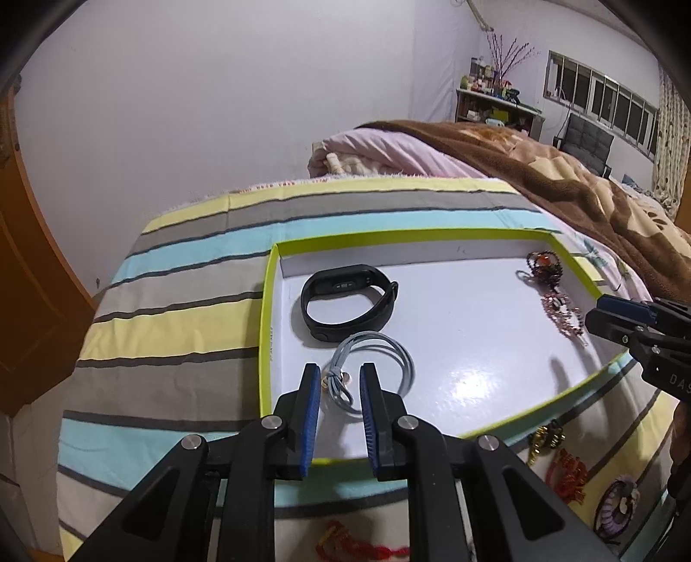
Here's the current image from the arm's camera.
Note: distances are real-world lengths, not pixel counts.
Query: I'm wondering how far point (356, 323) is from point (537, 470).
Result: 15.2 cm
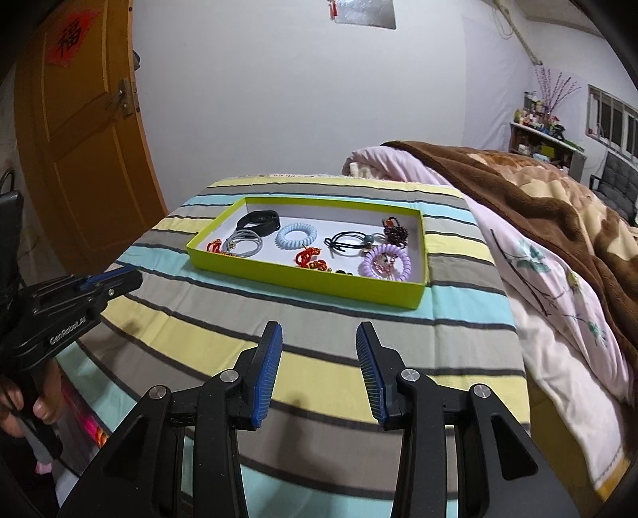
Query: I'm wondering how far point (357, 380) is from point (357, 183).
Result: 39.8 cm
